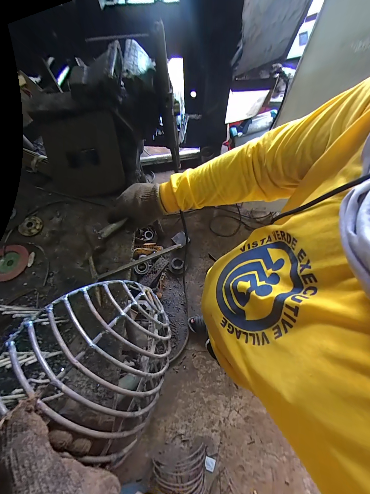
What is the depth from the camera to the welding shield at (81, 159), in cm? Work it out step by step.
Edges: (75, 116), (93, 196)
Physical size across the view ~ 20.9 cm
Size in the image = sqrt((93 - 75)**2 + (196 - 116)**2) = 82 px
Focal length ~ 190 px
Distance from the camera = focal length * physical size / size in the image = 190 * 20.9 / 82 = 48.4 cm
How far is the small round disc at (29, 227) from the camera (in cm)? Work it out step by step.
Edges: (18, 226), (43, 226)
Physical size across the view ~ 6.6 cm
Size in the image = 43 - 18 = 25 px
Distance from the camera = focal length * physical size / size in the image = 190 * 6.6 / 25 = 50.2 cm
